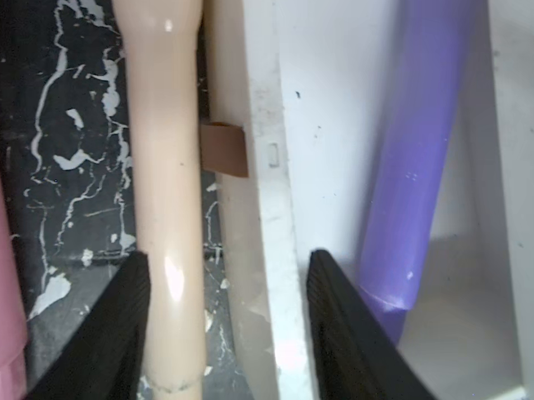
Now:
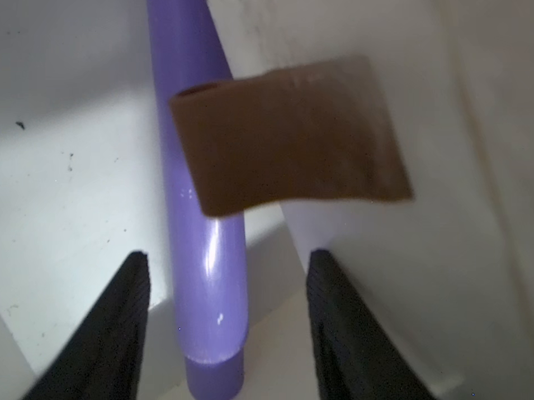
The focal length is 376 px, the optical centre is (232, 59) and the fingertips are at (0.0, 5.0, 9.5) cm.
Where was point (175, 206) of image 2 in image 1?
[390, 185]
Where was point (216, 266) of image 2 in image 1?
[417, 235]
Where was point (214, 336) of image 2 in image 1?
[401, 287]
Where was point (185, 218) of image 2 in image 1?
[403, 193]
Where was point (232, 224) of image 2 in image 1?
[428, 216]
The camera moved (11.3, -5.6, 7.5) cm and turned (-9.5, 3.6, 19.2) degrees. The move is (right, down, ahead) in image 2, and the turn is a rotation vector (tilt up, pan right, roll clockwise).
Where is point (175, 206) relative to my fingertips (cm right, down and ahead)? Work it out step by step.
Same point in image 1: (390, 185)
Lens distortion: small
With the camera's turn undone = (390, 185) rotated by (9.5, -3.6, -19.2) degrees = (380, 66)
Shift in x = 380 - 175 = 205 px
Pixels from centre = 380 - 232 = 148 px
Depth = (focal length · move right - pixels from centre · move ahead) / shift = (376 · 11.3 - 148 · 7.5) / 205 = (4248.8 - 1110) / 205 = 3138.8 / 205 = 15.3 cm
Right of the camera ≈ -2.3 cm
Down from the camera ≈ 5.6 cm
From the fingertips = (right, down, depth) - fingertips = (-2.3, 5.6, 15.3) - (0.0, 5.0, 9.5) = (-2.3, 0.6, 5.8) cm
Between the fingers? no
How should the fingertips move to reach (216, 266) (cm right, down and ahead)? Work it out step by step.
Same point in image 1: (417, 235)
Lens distortion: small
With the camera's turn undone = (417, 235) rotated by (9.5, -3.6, -19.2) degrees = (415, 101)
Shift in x = 415 - 216 = 199 px
Pixels from centre = 415 - 232 = 183 px
Depth = (focal length · move right - pixels from centre · move ahead) / shift = (376 · 11.3 - 183 · 7.5) / 199 = (4248.8 - 1372.5) / 199 = 2876.3 / 199 = 14.5 cm
Right of the camera ≈ -0.6 cm
Down from the camera ≈ 7.5 cm
From the fingertips = (right, down, depth) - fingertips = (-0.6, 7.5, 14.5) - (0.0, 5.0, 9.5) = (-0.6, 2.5, 5.0) cm
Between the fingers? no
